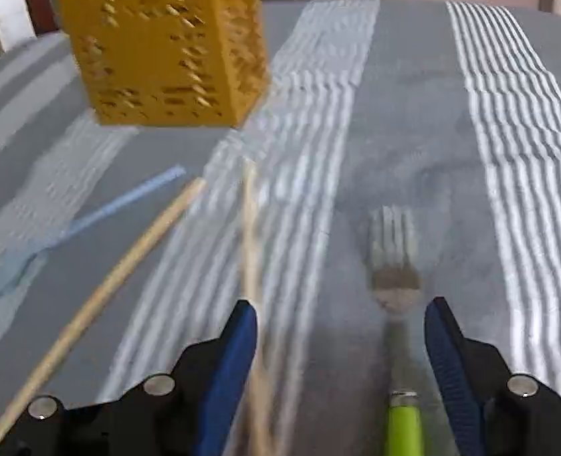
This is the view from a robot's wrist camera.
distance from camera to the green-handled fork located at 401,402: 14.2 cm
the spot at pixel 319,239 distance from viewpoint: 21.3 cm
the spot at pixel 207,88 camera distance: 28.9 cm
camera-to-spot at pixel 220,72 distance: 27.4 cm
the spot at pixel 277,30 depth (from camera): 43.9 cm
